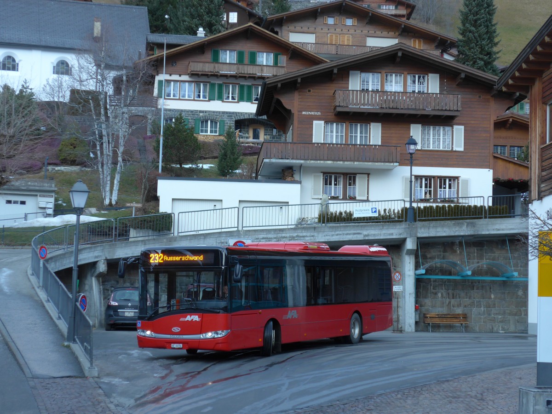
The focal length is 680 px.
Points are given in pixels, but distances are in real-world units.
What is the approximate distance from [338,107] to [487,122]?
8.86 m

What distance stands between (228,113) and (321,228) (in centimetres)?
3650

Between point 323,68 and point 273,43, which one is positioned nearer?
point 323,68

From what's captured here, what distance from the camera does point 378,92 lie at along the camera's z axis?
37.9 m

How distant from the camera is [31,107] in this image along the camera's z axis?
4841 cm

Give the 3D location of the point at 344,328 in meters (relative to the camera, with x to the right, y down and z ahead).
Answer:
(2.00, 3.55, 19.98)

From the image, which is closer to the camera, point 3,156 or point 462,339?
point 462,339

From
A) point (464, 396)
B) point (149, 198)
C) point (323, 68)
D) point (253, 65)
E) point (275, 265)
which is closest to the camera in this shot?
point (464, 396)

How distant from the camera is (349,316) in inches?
800

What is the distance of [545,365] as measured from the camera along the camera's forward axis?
973 cm

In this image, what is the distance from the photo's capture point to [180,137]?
4934 cm

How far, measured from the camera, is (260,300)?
53.9 ft

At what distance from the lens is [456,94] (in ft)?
125

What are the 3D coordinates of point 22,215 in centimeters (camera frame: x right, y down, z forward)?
(-1777, 63, 4788)

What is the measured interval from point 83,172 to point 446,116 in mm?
32175

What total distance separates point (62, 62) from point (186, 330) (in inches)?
2678

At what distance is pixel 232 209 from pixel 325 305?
512 inches

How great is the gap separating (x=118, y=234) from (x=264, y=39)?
37.4 m

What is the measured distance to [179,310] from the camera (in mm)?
15344

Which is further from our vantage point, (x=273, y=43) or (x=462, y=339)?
(x=273, y=43)

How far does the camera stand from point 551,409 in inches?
344

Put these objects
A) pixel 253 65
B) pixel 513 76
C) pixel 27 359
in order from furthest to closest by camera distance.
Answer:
pixel 253 65 → pixel 513 76 → pixel 27 359

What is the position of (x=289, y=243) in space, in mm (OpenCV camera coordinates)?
(375, 999, 18875)
